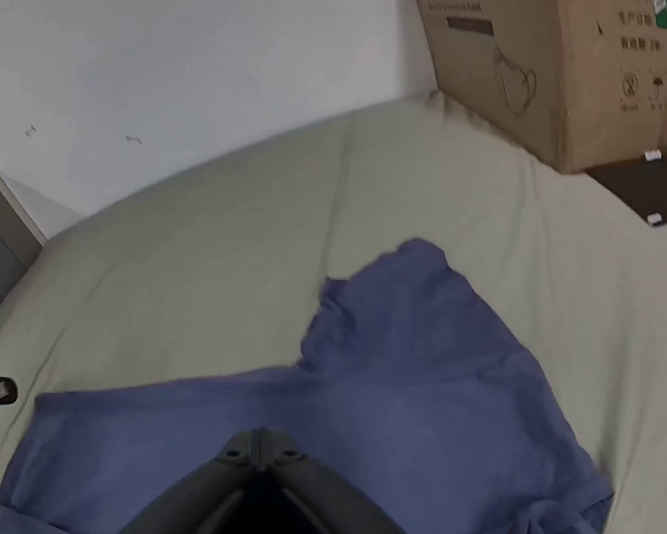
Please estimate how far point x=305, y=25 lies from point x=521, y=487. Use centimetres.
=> 104
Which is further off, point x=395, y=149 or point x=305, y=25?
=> point x=305, y=25
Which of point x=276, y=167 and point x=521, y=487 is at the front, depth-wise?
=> point x=521, y=487
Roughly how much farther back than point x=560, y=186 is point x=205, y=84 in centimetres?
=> 41
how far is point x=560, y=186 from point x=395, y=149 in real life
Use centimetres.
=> 33
